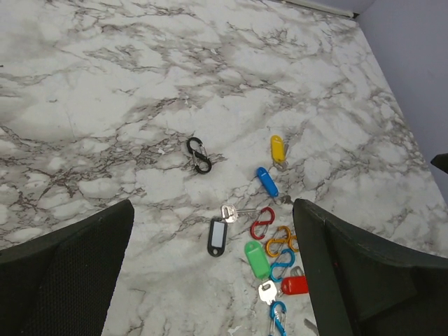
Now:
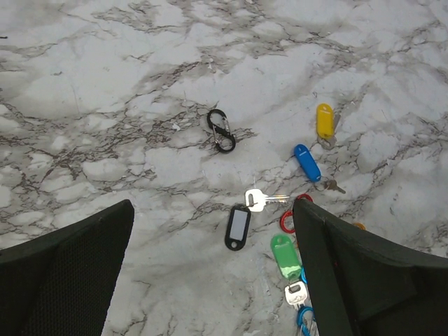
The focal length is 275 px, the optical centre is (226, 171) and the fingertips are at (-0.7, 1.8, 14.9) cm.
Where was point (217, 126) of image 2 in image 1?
[195, 151]
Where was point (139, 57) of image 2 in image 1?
[127, 91]
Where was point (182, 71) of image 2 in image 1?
[164, 105]
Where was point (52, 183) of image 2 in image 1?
[50, 201]
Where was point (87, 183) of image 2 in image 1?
[84, 200]
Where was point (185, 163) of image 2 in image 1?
[171, 182]
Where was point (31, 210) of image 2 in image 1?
[28, 226]
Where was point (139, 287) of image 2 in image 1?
[135, 294]
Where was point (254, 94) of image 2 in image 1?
[222, 126]
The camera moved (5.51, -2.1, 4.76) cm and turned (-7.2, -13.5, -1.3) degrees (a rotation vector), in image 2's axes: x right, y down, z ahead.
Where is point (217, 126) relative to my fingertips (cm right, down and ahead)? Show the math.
In image 1: (195, 151)
Lens distortion: small
Corrected for the turn = (195, 151) rotated by (7.2, 13.5, 1.3) degrees = (261, 116)
Parallax in x = 261 - 217 = 44 px
Pixels from centre = 261 - 226 = 35 px
Depth = (focal length * move right - pixels from centre * move ahead) / parallax = (275 * 5.51 - 35 * 4.76) / 44 = (1515.25 - 166.6) / 44 = 1348.65 / 44 = 30.7 cm
Right of the camera = (x - centre x) * depth / focal length = (217 - 226) * 30.7 / 275 = -1.0 cm
Down from the camera = (y - centre y) * depth / focal length = (126 - 171) * 30.7 / 275 = -5.0 cm
Offset = (right, down, depth) - fingertips = (-1.0, -5.0, 30.7) - (-0.7, 1.8, 14.9) = (-0.3, -6.8, 15.8) cm
Is that point where the fingertips would close? no
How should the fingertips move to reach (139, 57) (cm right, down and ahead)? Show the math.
In image 1: (127, 91)
Lens distortion: small
Corrected for the turn = (127, 91) rotated by (7.2, 13.5, 1.3) degrees = (195, 56)
Parallax in x = 195 - 139 = 56 px
Pixels from centre = 195 - 226 = -31 px
Depth = (focal length * move right - pixels from centre * move ahead) / parallax = (275 * 5.51 - (-31) * 4.76) / 56 = (1515.25 - (-147.56)) / 56 = 1662.81 / 56 = 29.7 cm
Right of the camera ≈ -9.5 cm
Down from the camera ≈ -12.5 cm
Offset = (right, down, depth) - fingertips = (-9.5, -12.5, 29.7) - (-0.7, 1.8, 14.9) = (-8.8, -14.3, 14.8) cm
Is that point where the fingertips would close? no
